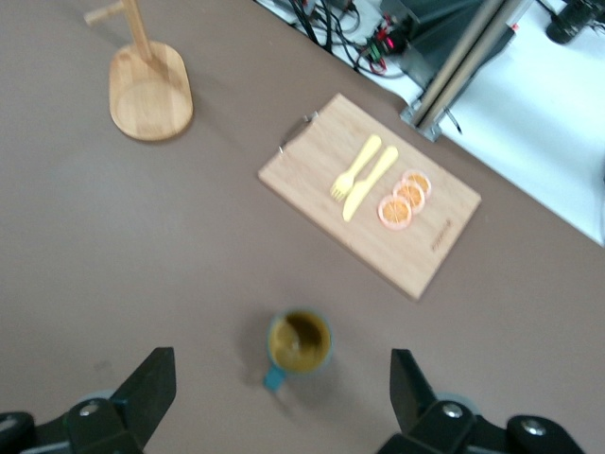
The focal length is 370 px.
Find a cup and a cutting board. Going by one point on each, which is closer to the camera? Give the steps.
Cup: at (299, 335), depth ≈ 52.9 cm
Cutting board: at (406, 255), depth ≈ 59.8 cm
Comparison: 52.9 < 59.8
Closer: cup
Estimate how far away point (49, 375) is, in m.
0.476
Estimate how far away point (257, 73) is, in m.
0.709
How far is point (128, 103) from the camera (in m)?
0.631
